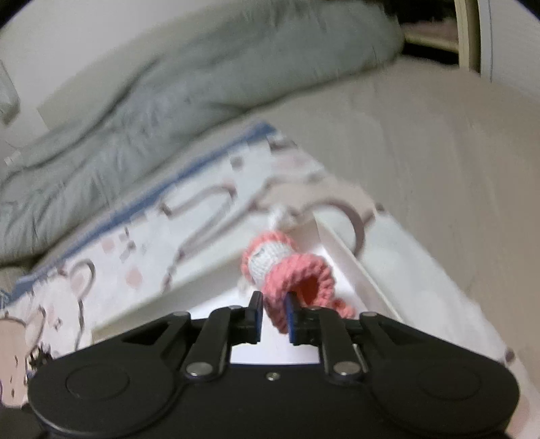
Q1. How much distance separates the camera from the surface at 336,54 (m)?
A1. That's 0.598 m.

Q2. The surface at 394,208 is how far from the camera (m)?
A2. Roughly 0.304 m from the viewpoint.

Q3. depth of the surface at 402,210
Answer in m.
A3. Its depth is about 0.297 m.

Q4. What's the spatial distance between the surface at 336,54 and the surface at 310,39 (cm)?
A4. Around 10.9 cm.

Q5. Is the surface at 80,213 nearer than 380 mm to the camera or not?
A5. no

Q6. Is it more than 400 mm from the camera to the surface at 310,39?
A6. yes

